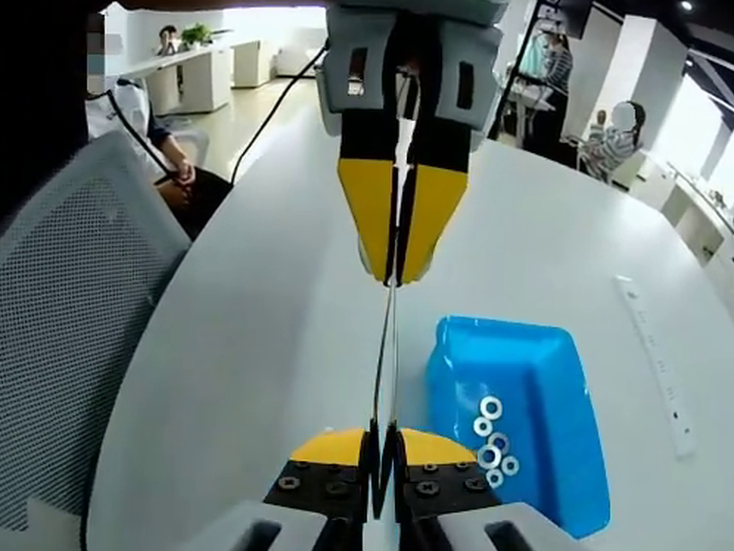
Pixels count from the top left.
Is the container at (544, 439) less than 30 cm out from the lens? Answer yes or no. Yes
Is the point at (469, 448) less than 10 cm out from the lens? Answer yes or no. No
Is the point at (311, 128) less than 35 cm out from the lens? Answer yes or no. No
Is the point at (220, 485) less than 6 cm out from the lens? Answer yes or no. No
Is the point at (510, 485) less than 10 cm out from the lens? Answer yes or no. No
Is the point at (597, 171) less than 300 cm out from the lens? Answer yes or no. Yes
